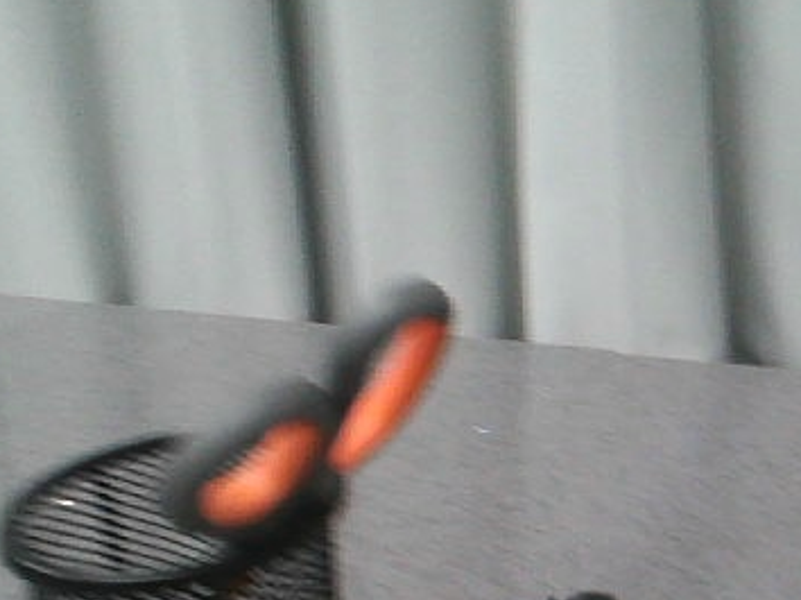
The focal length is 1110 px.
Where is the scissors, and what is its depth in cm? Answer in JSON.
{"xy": [265, 472], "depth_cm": 23.1}
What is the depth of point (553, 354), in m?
0.67
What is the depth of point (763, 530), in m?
0.47
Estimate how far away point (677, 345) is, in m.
0.67
